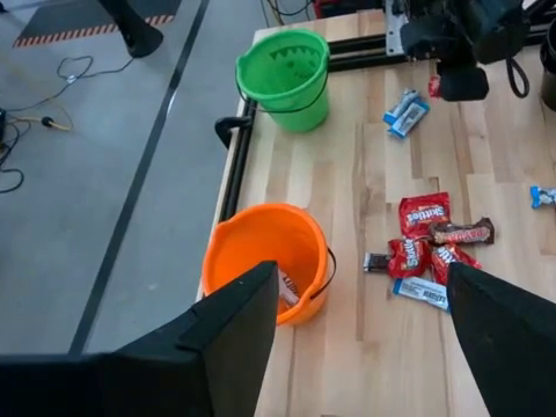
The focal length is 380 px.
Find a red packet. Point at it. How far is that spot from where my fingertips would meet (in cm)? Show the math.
Where the fingertips would meet: pixel (364, 277), depth ≈ 11.0 cm
Red packet: pixel (425, 209), depth ≈ 59.6 cm
Ahead = object depth - fingertip depth = 59.6 - 11.0 = 48.6 cm
Right of the fingertips ≈ 14.2 cm
Down from the fingertips ≈ -2.4 cm
Straight-line distance = √(ahead² + right² + down²) = √(48.6² + 14.2² + (-2.4)²) = 50.7 cm
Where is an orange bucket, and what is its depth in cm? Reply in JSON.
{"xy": [271, 232], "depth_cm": 55.1}
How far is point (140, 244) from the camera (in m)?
1.776
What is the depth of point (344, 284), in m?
0.580
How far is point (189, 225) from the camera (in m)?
1.757
